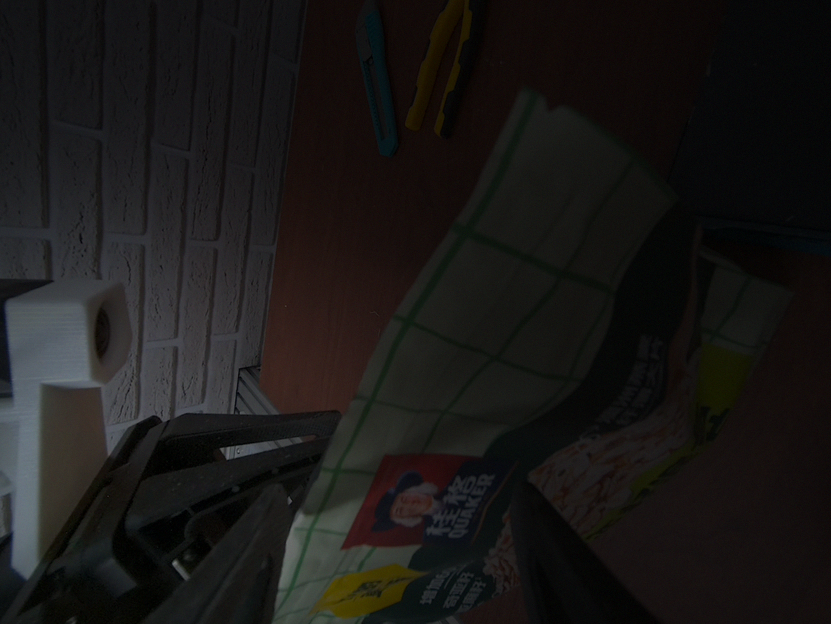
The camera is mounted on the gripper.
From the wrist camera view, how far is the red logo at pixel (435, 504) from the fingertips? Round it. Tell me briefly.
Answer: My estimate: 0.02 metres.
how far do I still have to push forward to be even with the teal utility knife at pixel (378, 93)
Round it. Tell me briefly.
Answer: About 0.36 metres along the axis.
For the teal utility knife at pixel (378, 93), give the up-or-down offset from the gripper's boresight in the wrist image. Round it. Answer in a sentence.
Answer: Moving 0.11 metres up aligns it.
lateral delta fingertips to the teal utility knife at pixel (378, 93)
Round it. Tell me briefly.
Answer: Looks like 0.03 metres to the left.
